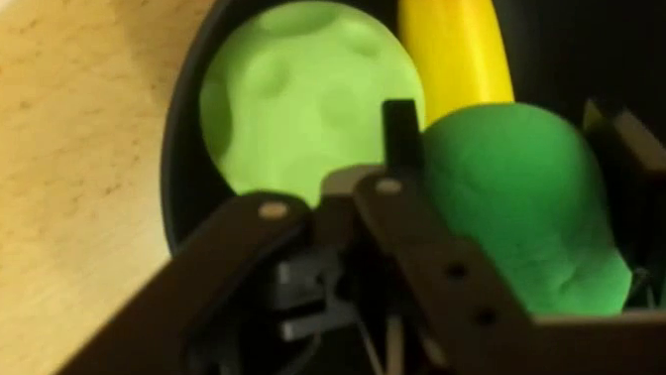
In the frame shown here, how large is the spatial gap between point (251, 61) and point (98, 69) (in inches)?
2.62

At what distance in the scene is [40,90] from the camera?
23.1 centimetres

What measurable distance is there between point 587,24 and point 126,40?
0.493 feet

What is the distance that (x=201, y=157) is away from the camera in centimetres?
21.2

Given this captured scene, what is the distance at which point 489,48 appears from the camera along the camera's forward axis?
0.215 m

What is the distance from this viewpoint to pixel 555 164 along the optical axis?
0.466 feet

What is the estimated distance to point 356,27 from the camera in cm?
19.1

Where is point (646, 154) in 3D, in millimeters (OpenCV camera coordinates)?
(60, -6, 133)

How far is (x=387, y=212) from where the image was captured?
0.117m

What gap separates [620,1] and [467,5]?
0.167ft

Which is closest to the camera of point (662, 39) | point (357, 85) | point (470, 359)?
point (470, 359)

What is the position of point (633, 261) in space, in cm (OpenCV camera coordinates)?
(5.8, 1.4, 13.7)

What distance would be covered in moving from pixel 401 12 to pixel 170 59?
0.248 feet

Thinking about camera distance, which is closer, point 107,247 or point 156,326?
point 156,326

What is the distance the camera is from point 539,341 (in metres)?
0.082

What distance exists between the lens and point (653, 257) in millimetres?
128

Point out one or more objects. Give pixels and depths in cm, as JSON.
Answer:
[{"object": "smooth green fruit", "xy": [513, 194], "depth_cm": 13.9}]

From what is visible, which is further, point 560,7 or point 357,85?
point 560,7
